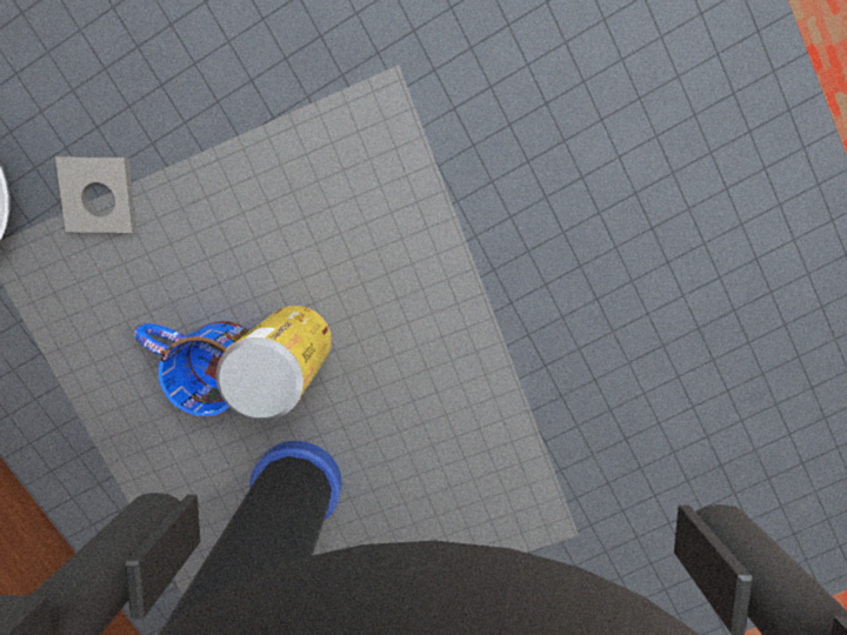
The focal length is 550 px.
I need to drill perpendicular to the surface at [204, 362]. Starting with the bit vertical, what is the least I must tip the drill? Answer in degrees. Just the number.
0
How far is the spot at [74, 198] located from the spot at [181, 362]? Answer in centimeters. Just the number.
17.5
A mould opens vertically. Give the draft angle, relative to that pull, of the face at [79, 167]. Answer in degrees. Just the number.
90
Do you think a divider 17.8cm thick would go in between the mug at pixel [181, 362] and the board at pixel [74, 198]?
no
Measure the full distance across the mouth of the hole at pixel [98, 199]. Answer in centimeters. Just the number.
3.1
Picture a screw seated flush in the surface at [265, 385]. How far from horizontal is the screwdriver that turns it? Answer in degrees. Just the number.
90
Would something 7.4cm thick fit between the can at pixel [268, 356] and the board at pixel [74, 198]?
yes
